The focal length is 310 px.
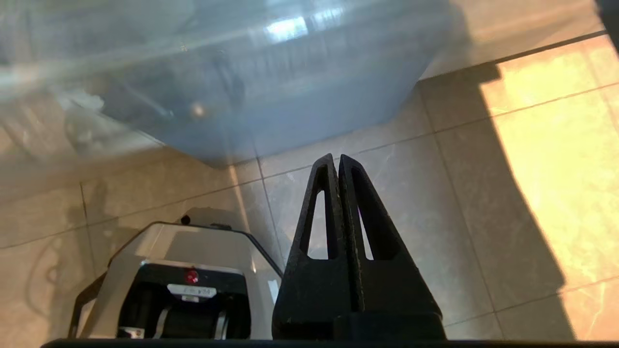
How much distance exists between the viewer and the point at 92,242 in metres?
1.064

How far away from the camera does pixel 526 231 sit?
102.2 cm

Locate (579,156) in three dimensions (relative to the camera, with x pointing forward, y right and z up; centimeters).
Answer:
(105.2, 91.5, 5.4)

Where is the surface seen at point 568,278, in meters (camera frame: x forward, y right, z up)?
(0.995, 0.833, -0.341)

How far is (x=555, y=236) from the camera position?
101.7 cm

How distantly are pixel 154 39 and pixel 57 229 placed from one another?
1.035m

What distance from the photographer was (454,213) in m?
1.039

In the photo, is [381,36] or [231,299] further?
[231,299]

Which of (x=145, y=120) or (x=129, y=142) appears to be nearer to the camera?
(x=145, y=120)

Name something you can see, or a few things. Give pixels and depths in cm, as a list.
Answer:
- drawer (217, 81): 52.1 cm
- tiled floor (531, 159): 105.6 cm

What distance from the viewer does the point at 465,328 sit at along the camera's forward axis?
98.5 cm

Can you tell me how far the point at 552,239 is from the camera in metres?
1.015

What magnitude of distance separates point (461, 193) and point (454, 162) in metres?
0.107

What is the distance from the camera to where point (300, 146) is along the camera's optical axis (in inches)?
42.93

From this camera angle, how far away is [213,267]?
769mm

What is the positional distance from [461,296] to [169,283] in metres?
0.877

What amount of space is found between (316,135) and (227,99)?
45.4 cm

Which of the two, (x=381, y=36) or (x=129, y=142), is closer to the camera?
(x=381, y=36)
